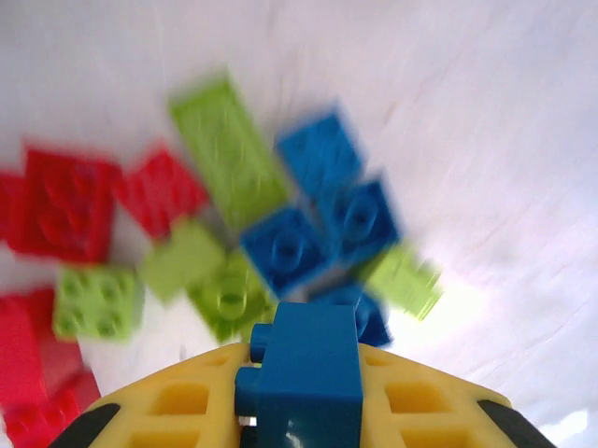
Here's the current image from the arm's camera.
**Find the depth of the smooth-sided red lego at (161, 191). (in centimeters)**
15.9 cm

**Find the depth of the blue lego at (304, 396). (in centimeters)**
6.3 cm

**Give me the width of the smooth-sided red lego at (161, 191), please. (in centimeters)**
3.0 cm

